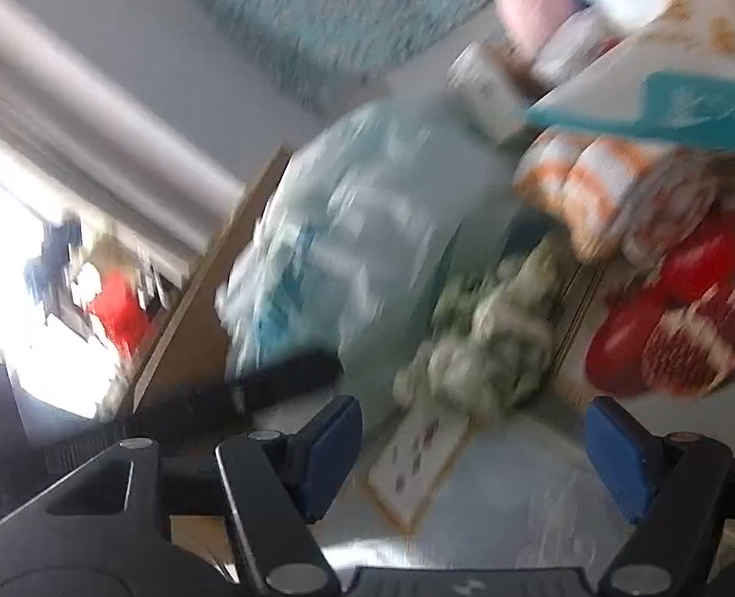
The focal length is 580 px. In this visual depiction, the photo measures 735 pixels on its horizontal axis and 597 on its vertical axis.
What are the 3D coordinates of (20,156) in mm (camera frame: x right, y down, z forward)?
(-1301, -494, 1829)

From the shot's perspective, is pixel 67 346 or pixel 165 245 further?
pixel 67 346

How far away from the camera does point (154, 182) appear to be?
188.3 centimetres

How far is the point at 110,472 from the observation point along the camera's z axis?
0.082 metres

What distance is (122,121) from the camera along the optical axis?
1.775 meters

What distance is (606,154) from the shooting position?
17.6 cm

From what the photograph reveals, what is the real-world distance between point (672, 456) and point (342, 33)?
2189 mm

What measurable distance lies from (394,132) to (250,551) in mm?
261

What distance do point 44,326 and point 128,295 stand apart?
730 mm

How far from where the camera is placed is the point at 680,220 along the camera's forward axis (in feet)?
0.601

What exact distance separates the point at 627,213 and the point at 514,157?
11.5cm

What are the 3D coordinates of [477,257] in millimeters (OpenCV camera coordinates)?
(50, -19, 265)

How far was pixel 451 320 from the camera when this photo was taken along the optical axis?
25.7 cm

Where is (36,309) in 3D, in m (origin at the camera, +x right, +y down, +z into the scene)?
(-1.838, 0.075, 2.838)

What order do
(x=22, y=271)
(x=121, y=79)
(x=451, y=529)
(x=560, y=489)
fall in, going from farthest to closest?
(x=22, y=271)
(x=121, y=79)
(x=451, y=529)
(x=560, y=489)

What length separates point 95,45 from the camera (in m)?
1.703

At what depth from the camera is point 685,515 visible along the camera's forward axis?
64 mm

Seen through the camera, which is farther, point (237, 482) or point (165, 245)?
point (165, 245)

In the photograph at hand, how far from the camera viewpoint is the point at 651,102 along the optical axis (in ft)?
0.495

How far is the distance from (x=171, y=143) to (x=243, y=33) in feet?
2.141

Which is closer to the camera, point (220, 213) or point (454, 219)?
point (454, 219)

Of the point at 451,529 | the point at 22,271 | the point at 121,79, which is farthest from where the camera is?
the point at 22,271

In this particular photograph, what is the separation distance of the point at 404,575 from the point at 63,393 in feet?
10.671
